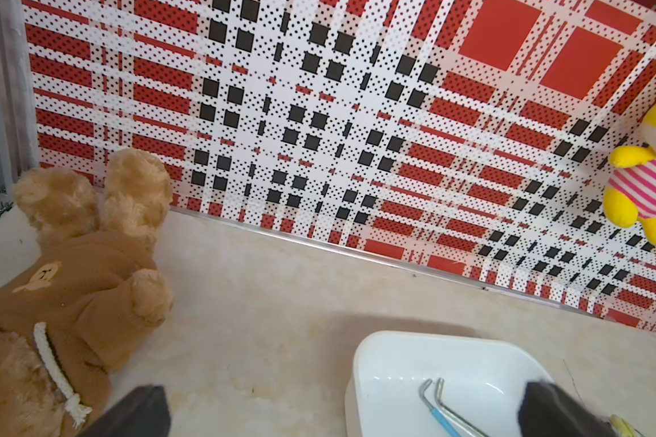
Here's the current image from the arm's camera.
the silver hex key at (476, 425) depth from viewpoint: 440 mm
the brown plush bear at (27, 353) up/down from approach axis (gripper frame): down 127 mm
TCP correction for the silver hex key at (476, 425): right 157 mm, down 341 mm
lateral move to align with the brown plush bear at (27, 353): left 215 mm
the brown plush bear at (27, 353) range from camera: 262 mm
